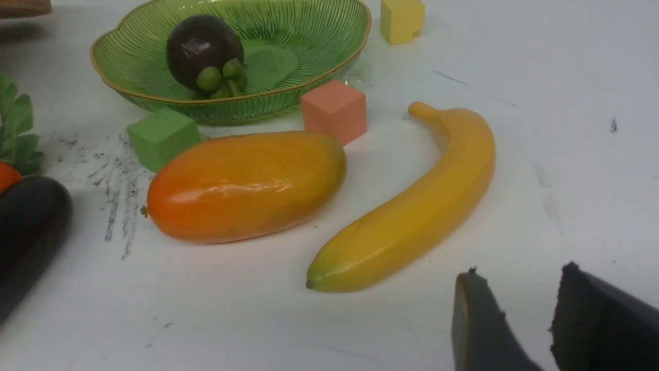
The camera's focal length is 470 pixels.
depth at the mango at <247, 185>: 0.260 metres
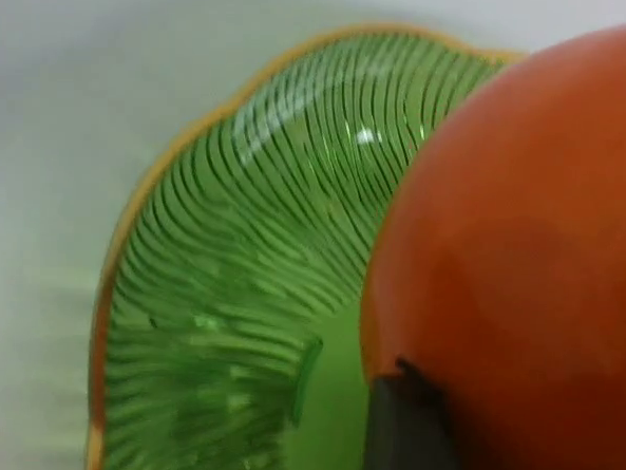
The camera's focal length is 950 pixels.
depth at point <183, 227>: 0.244 metres
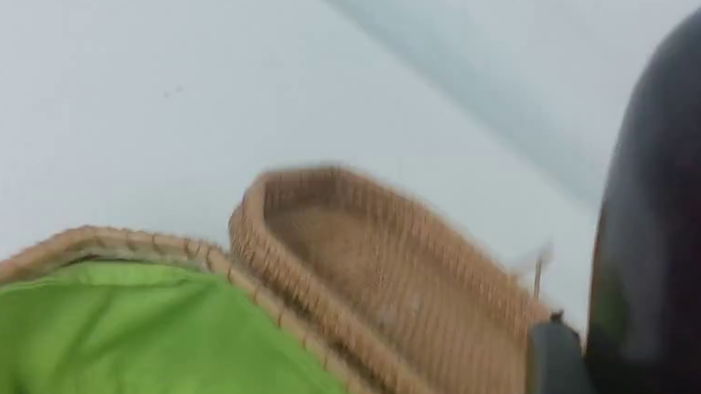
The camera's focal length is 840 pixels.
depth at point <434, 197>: 0.621 metres
